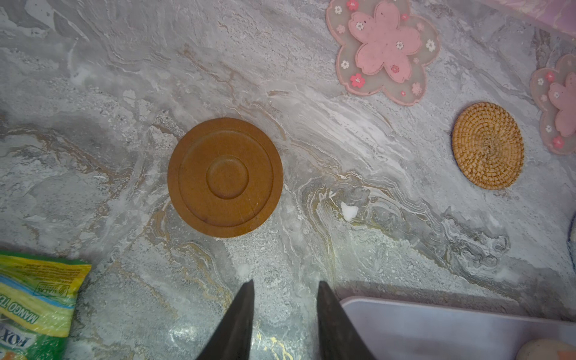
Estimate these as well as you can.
To slide the flower-shaped coaster at (388, 40) to the horizontal centre of the photo, which way should it move, right or left? Return JSON.
=> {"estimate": "left"}
Would the NumPy slice img[:, :img.shape[1] // 2] include the woven rattan disc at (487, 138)? Return JSON.
=> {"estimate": "no"}
Moving the flower-shaped coaster at (388, 40) which way, right or left, would make it less off-centre in the picture? Return JSON.
=> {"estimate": "left"}
